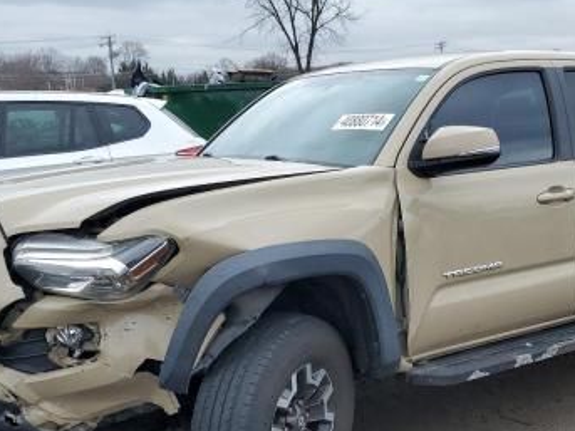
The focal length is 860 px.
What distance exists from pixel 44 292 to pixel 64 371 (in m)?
0.28

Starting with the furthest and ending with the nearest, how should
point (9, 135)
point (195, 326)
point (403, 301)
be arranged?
1. point (9, 135)
2. point (403, 301)
3. point (195, 326)

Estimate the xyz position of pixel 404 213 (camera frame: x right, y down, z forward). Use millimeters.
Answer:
(479, -7, 3497)

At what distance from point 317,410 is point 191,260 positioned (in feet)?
2.74

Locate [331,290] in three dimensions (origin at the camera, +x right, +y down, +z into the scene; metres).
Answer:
(0.18, 0.30, 3.46)

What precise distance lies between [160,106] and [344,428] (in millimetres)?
5386

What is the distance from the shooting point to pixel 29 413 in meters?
2.98

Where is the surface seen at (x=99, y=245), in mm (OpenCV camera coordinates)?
(-624, 104, 2949)

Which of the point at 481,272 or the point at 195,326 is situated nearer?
the point at 195,326

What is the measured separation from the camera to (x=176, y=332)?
9.59 ft

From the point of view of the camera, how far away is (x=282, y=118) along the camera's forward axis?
4.37 meters

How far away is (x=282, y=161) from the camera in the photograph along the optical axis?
3889 millimetres

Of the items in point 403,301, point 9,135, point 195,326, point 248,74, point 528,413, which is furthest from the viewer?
point 248,74

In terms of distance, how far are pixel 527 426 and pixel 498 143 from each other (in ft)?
5.08

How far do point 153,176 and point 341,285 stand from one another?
845 mm

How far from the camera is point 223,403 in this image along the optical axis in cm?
304

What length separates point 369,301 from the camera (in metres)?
3.35

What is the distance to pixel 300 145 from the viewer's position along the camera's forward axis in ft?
13.2

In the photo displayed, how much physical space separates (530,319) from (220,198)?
1.73 m

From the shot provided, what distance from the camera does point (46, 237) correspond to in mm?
3024

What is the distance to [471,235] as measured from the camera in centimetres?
368

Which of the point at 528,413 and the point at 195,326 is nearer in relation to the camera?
the point at 195,326

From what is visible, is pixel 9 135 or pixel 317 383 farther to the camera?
pixel 9 135
